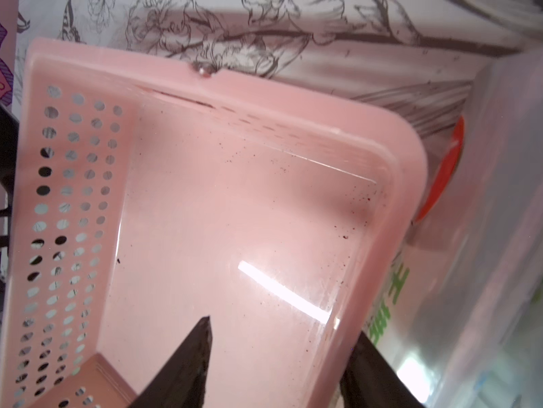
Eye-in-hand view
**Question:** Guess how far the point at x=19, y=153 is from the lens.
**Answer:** Somewhere near 16.0 centimetres.

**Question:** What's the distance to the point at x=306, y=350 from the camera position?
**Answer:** Close to 16.4 centimetres.

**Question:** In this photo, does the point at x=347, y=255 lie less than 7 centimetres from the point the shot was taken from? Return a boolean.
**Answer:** False

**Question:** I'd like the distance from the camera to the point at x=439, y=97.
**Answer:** About 12.7 centimetres.

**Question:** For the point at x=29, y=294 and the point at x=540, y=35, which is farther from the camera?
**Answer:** The farther one is the point at x=29, y=294.

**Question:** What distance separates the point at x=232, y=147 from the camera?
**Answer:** Close to 17.6 centimetres.

